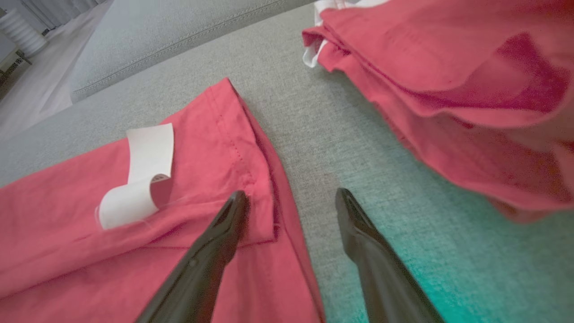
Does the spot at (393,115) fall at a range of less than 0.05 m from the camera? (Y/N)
N
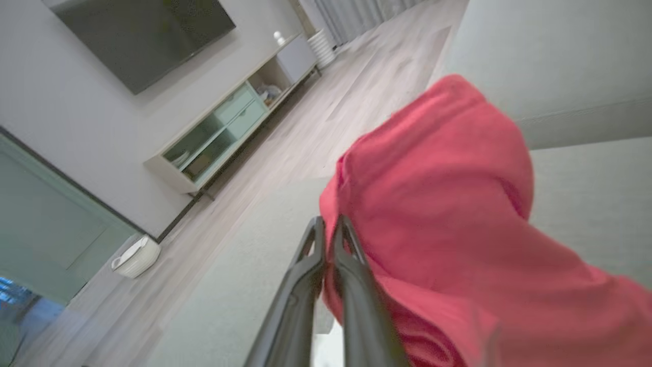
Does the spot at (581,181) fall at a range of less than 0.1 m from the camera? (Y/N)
N
